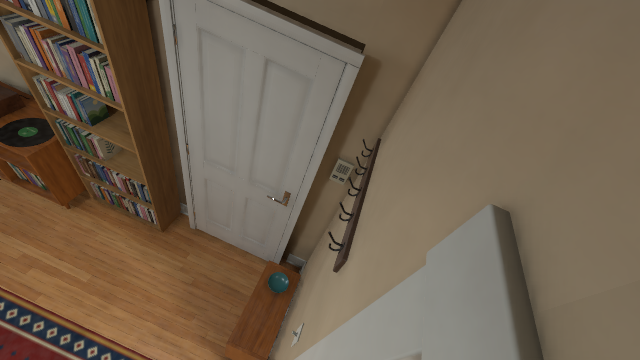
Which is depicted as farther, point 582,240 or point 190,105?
point 190,105

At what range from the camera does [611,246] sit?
16.1cm

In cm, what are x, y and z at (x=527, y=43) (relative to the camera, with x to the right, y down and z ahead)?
(28.0, -18.4, 36.5)

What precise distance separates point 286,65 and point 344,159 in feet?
2.002

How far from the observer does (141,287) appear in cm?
211.9

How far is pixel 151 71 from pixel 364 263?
5.060 ft

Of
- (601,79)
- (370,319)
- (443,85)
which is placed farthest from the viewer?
(443,85)

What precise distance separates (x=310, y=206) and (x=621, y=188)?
1.806 meters

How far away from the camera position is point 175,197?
2.343 metres

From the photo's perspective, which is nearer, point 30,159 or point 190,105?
point 190,105

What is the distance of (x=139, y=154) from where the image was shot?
1679mm

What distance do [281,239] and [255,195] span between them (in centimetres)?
48.8

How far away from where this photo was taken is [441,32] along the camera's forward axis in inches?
39.71

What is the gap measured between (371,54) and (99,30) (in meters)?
1.148

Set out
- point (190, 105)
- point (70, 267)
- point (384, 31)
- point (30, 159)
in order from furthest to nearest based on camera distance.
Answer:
1. point (70, 267)
2. point (30, 159)
3. point (190, 105)
4. point (384, 31)

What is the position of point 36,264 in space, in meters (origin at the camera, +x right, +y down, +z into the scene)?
(-2.120, 0.632, 2.024)

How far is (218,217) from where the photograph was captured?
2.277m

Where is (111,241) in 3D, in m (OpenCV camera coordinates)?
(-1.747, 0.515, 2.269)

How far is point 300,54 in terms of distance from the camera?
1126 millimetres

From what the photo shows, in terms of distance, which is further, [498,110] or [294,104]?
[294,104]

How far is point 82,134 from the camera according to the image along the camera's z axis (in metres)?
1.786

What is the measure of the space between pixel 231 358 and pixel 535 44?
237.4cm

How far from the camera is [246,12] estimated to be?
1.067 meters
